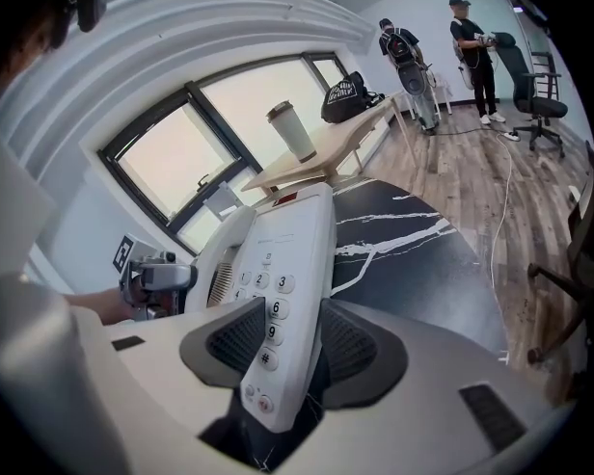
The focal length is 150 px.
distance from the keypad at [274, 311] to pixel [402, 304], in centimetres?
Roughly 9.9 cm
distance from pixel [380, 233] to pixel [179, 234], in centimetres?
Roughly 133.8 cm
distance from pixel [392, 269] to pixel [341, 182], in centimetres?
Roughly 20.6 cm
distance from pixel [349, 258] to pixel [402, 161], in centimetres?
Roughly 192.5 cm
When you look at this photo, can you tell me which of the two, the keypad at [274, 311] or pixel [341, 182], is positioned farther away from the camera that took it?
Pixel [341, 182]
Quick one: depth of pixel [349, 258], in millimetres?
Roughly 151 mm
